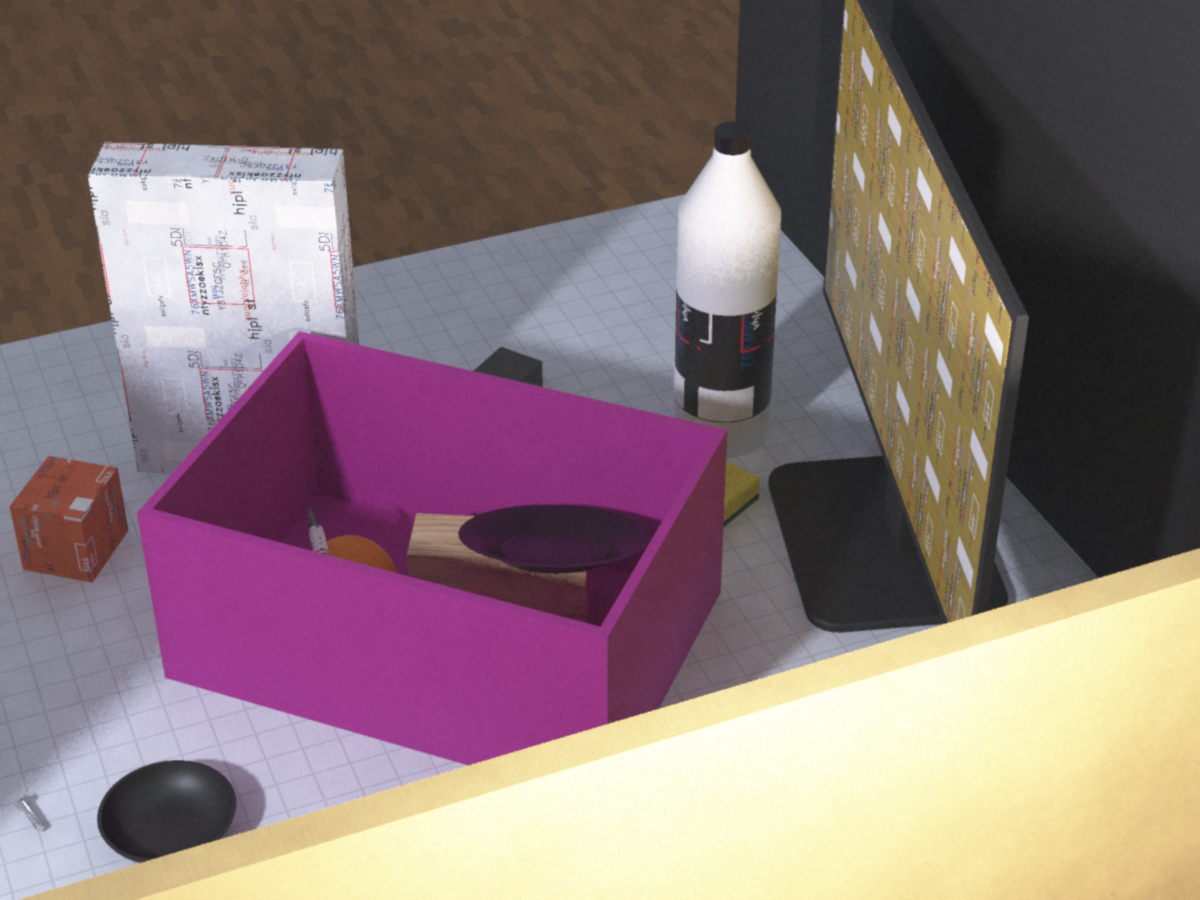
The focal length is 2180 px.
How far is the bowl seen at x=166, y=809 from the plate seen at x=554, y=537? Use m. 0.37
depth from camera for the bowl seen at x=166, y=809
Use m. 1.62
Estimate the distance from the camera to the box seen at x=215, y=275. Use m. 1.82
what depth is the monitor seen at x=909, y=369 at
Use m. 1.71
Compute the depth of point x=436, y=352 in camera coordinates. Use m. 2.10
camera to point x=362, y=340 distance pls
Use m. 2.12
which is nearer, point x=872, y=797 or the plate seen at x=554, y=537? point x=872, y=797
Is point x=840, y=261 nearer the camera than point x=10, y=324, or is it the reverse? point x=840, y=261
